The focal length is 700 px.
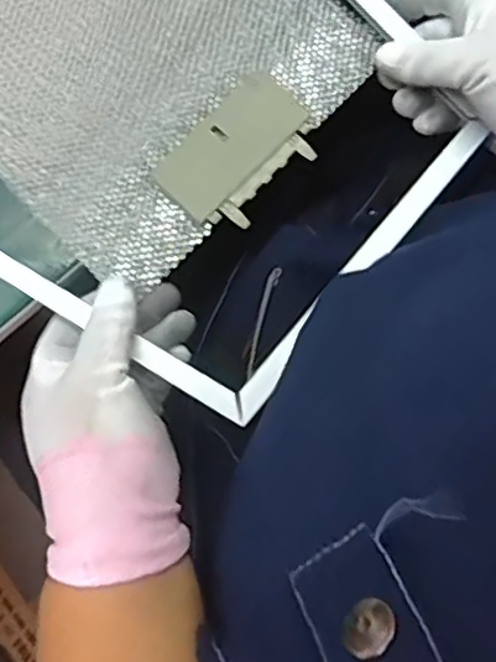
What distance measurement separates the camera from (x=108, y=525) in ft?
1.028

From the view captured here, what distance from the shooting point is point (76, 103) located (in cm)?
37.0

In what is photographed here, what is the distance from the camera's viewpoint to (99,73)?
1.218 feet

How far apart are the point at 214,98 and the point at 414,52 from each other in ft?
0.354

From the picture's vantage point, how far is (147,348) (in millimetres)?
363

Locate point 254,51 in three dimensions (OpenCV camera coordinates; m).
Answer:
(0.004, -0.156, 0.372)

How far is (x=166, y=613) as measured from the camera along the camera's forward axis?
1.197ft

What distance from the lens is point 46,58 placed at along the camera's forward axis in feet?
1.214

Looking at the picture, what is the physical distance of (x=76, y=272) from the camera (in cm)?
37.2

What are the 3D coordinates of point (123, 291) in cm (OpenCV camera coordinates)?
(-6.3, -2.1, 35.0)

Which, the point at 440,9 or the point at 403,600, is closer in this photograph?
the point at 403,600

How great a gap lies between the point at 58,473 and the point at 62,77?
8.22 inches

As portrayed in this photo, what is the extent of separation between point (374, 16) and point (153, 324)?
0.676ft

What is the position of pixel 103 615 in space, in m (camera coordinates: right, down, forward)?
(-0.068, 0.127, 0.352)

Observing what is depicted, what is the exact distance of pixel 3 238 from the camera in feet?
1.219

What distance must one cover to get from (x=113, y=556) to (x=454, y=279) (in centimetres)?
18.6

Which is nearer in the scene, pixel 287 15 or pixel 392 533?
pixel 392 533

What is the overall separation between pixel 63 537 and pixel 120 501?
28 millimetres

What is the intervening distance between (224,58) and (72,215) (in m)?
0.122

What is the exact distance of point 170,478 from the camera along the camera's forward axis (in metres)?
0.350
